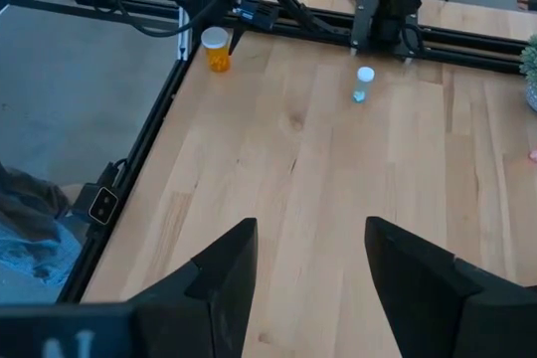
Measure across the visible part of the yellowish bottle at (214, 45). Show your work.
Physical size ≈ 7.5 cm
Edges: (214, 27), (216, 71)
Apparent size = √((216 − 214)² + (71 − 27)²) = 44 px
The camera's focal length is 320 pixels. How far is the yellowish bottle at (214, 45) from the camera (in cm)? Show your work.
Depth = focal length × physical size ÷ apparent size = 320 × 7.5 ÷ 44 = 54.5 cm
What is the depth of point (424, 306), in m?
0.075
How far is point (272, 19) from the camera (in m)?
0.505
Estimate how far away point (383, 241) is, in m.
0.096
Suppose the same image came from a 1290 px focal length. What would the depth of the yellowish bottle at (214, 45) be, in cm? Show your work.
Depth = focal length × physical size ÷ apparent size = 1290 × 7.5 ÷ 44 = 219.9 cm
